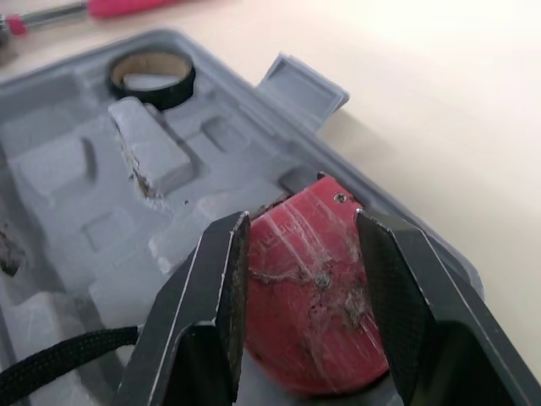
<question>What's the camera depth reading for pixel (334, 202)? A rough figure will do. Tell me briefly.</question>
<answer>Roughly 11 cm from the viewpoint.</answer>
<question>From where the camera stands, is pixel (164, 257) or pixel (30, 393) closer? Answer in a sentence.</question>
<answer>Pixel (30, 393) is in front.</answer>
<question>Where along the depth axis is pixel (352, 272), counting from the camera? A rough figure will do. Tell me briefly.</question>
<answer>Roughly 9 cm.</answer>
